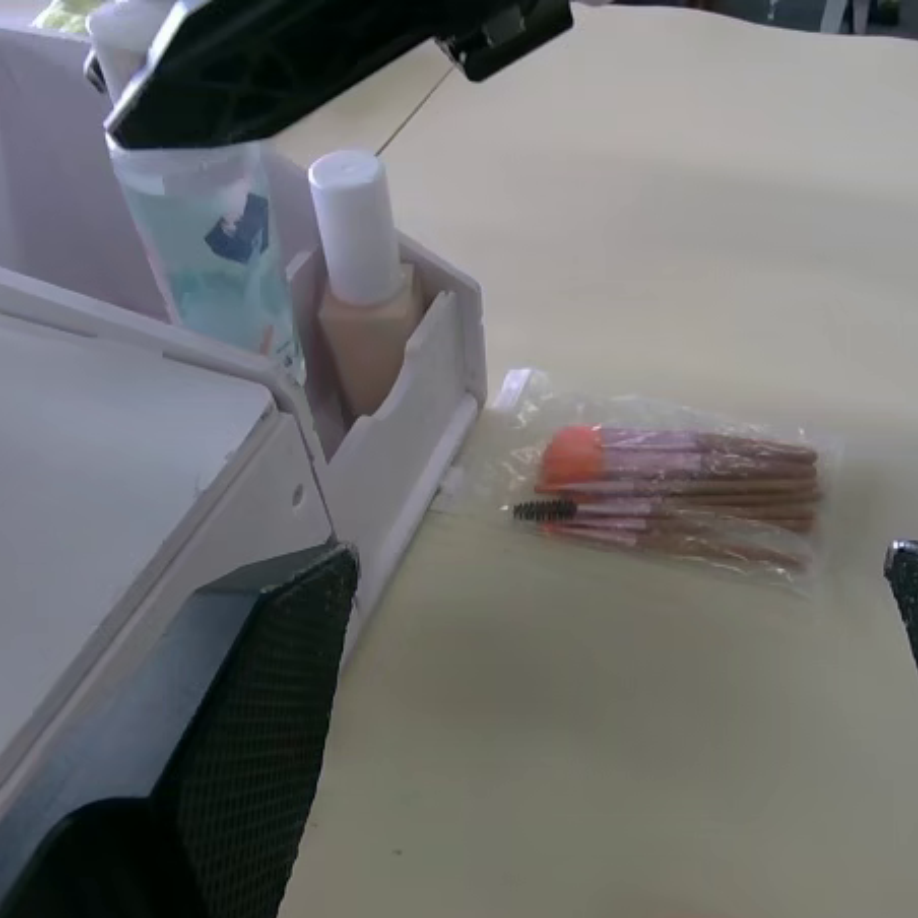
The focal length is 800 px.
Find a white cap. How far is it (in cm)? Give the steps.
Position in the image: (346, 181)
Edge pixels: (342, 150), (372, 304)
Size in the image = sqrt((372 - 342)^2 + (304 - 150)^2) = 157 px
Actual size ≈ 4.8 cm
Distance = focal length * actual size / size in the image = 800 * 4.8 / 157 = 24.5 cm
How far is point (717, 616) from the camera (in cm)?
28.0
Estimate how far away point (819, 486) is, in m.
0.313
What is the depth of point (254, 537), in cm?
18.7
